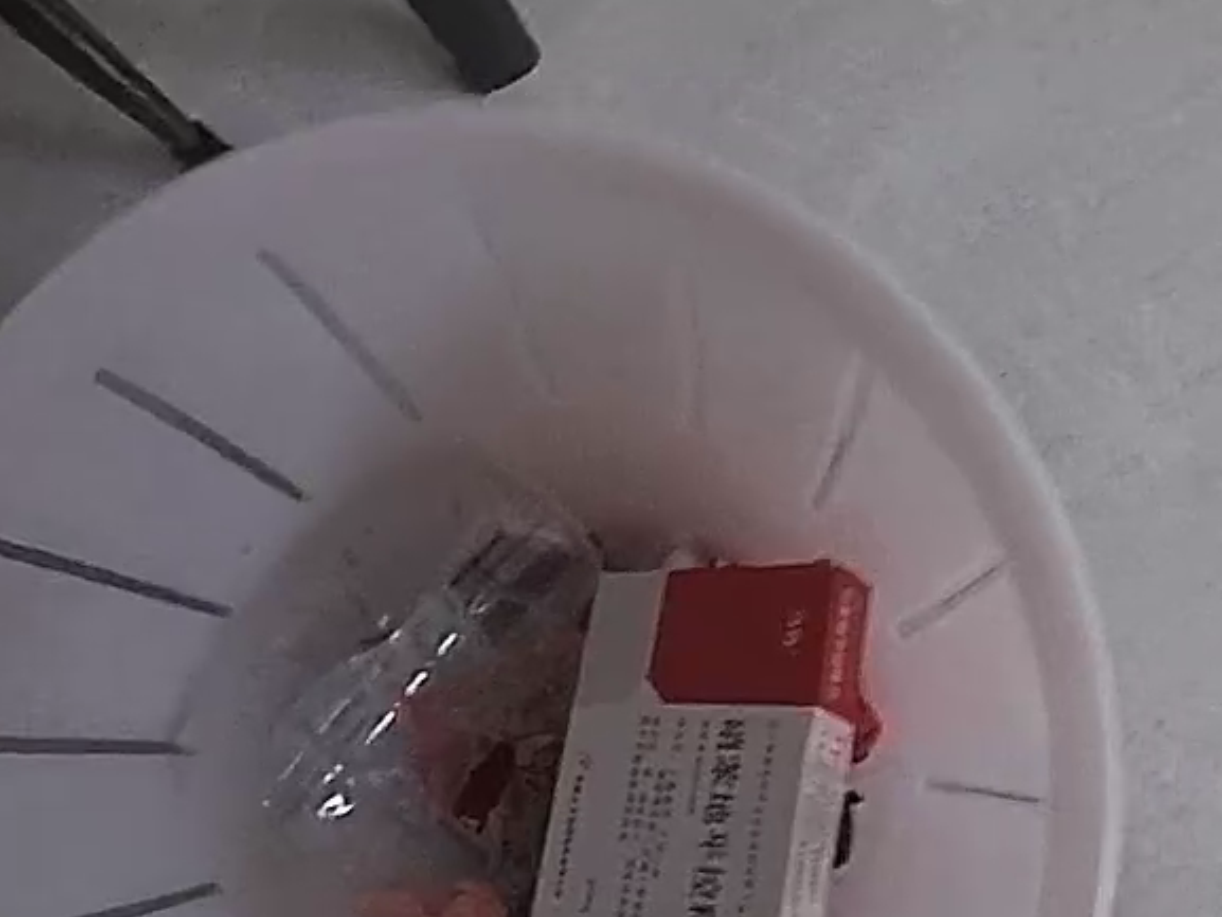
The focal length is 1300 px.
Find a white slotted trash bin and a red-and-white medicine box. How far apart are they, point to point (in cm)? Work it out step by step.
White slotted trash bin: pixel (58, 604), depth: about 30.9 cm
Red-and-white medicine box: pixel (693, 837), depth: about 38.3 cm
Difference in the image plane: about 18.0 cm
Depth difference = 38.3 - 30.9 = 7.4 cm
Total distance = sqrt(difference in the image plane^2 + depth difference^2) = sqrt(18.0^2 + 7.4^2) = 19.5 cm
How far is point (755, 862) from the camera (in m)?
0.375
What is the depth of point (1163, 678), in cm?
67.8
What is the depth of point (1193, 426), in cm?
68.7
